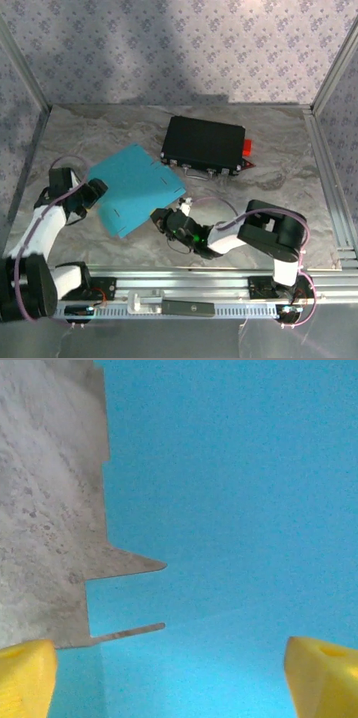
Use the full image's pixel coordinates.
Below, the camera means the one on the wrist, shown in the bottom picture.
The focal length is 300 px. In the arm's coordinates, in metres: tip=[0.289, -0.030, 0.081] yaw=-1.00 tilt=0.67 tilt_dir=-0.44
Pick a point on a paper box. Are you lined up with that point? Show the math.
Paper box: pixel (245, 511)
Spot straight below the gripper: (90, 598)
Offset right in the picture ≈ 0.110 m
Offset up in the picture ≈ 0.042 m
Picture right, in the arm's axes = (cos(yaw), sin(yaw)) = (cos(-1.00), sin(-1.00)) = (0.540, -0.841)
Picture up, in the arm's axes = (-sin(yaw), cos(yaw)) = (0.841, 0.540)
Move = offset right × picture right + offset up × picture up = 0.110 × (0.540, -0.841) + 0.042 × (0.841, 0.540) = (0.095, -0.070) m
Target = tip + move = (0.289, -0.030) + (0.095, -0.070) = (0.384, -0.100) m
Length of the move = √(0.095² + (-0.070)²) = 0.118 m
Lined up (within 0.02 m)? 0.118 ≥ 0.02, so no
